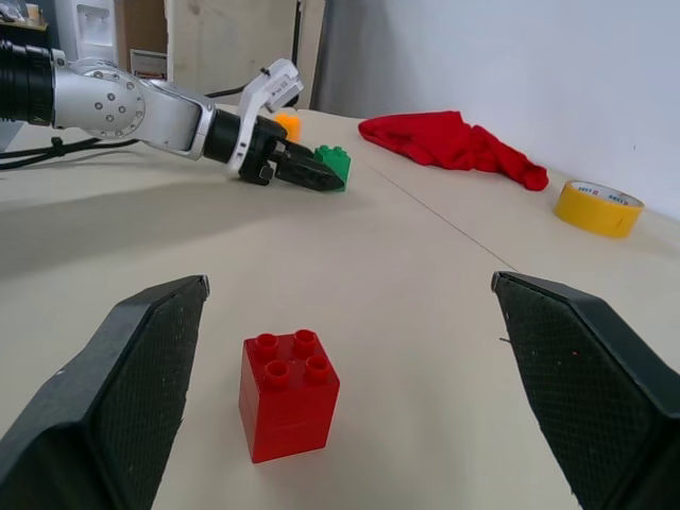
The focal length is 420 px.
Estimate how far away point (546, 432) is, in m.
0.08
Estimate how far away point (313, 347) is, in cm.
17.2
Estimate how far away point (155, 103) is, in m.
0.35
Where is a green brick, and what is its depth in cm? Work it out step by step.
Pixel: (336, 158)
Edges: (323, 145), (348, 179)
Size in the image = sqrt((348 - 323)^2 + (179 - 145)^2) = 42 px
True size ≈ 4.5 cm
Depth = focal length * true size / size in the image = 420 * 4.5 / 42 = 45.0 cm
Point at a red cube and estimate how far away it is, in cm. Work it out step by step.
Pixel: (289, 377)
Edges: (276, 336), (301, 451)
Size in the image = sqrt((301 - 276)^2 + (451 - 336)^2) = 118 px
True size ≈ 4.8 cm
Depth = focal length * true size / size in the image = 420 * 4.8 / 118 = 17.1 cm
